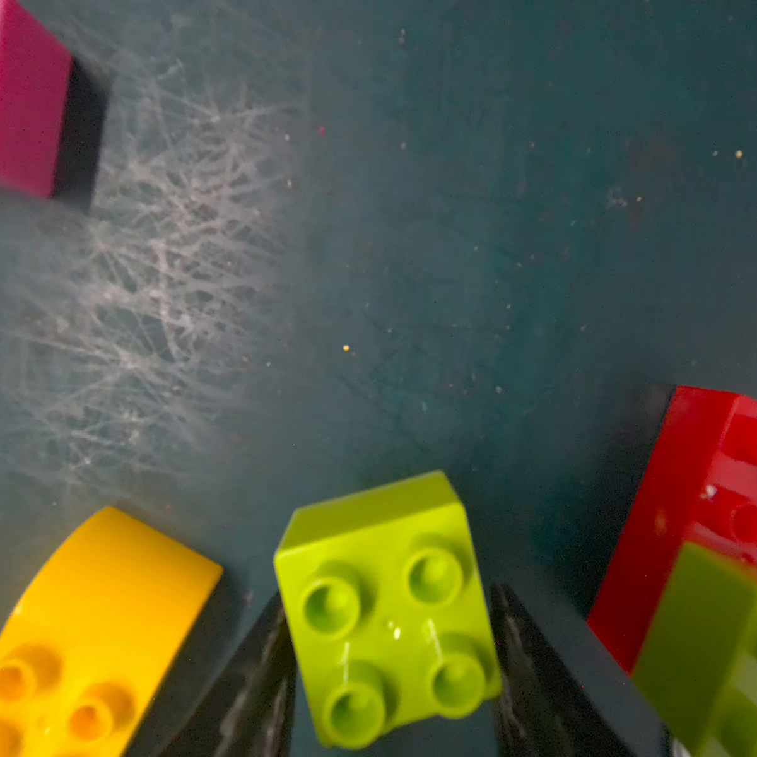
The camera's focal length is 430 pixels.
> How far are the fingers' ends from the red brick located at [717, 484]?
(a) 159 mm
(b) 320 mm
(c) 79 mm
(c) 79 mm
> whats the distance to the lime green brick located at [385, 630] from the gripper fingers
(a) 24 mm
(b) 11 mm
(a) 24 mm
